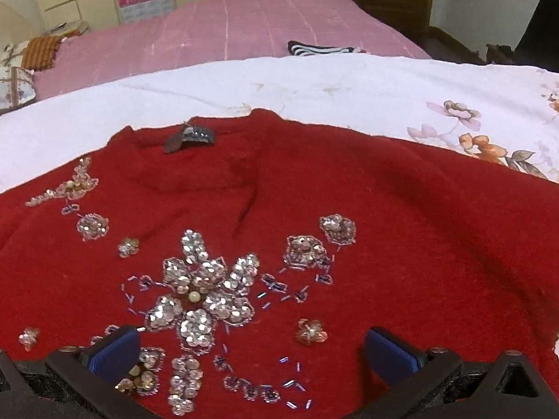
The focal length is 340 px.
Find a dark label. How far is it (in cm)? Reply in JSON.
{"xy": [188, 138], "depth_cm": 25.7}
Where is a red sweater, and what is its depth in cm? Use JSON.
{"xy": [414, 241], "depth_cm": 18.9}
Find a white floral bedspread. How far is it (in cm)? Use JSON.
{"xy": [345, 81], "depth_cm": 31.9}
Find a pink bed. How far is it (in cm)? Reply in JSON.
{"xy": [253, 21], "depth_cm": 111.3}
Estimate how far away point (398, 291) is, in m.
0.170
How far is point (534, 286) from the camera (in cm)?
15.6
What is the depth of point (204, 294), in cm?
17.7
